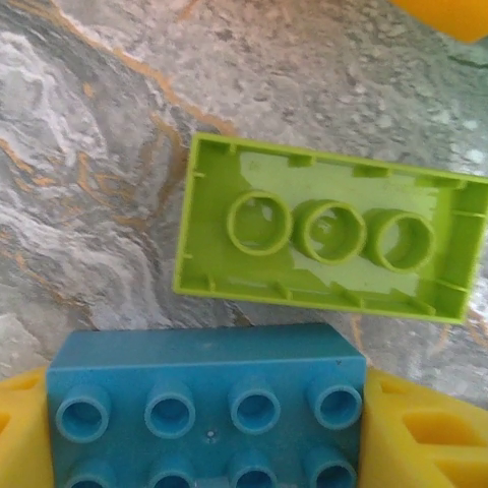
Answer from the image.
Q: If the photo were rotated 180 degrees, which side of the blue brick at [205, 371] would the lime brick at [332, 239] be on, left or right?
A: left
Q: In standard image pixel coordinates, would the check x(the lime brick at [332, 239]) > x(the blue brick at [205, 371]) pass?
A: yes
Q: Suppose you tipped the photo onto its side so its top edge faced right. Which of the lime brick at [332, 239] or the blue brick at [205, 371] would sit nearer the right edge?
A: the lime brick
